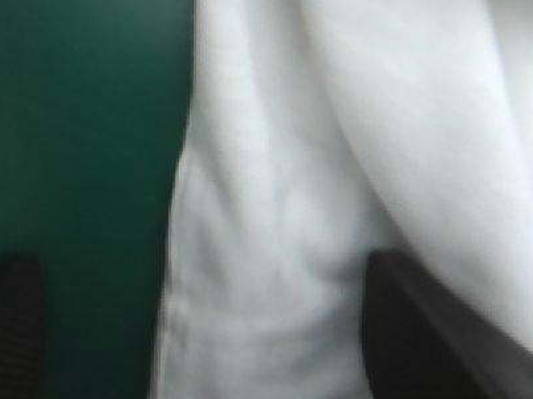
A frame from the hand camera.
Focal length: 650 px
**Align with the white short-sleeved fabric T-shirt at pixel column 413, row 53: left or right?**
Right

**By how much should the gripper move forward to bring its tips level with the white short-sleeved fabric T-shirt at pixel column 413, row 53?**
~0.7 cm

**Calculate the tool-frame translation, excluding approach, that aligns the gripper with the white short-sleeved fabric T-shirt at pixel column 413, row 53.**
3.4 cm right, 4.4 cm up

